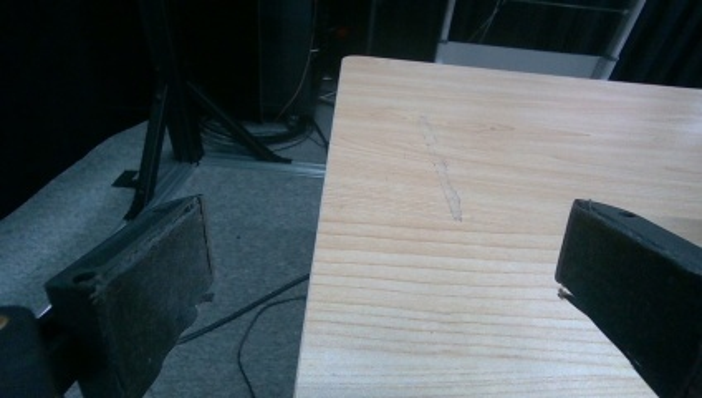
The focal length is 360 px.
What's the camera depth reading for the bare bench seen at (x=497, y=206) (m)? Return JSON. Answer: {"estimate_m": 0.26}
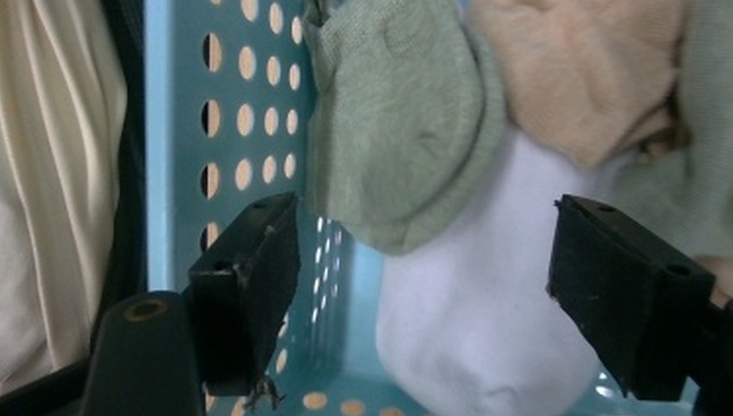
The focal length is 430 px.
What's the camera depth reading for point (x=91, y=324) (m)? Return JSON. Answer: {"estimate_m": 0.23}
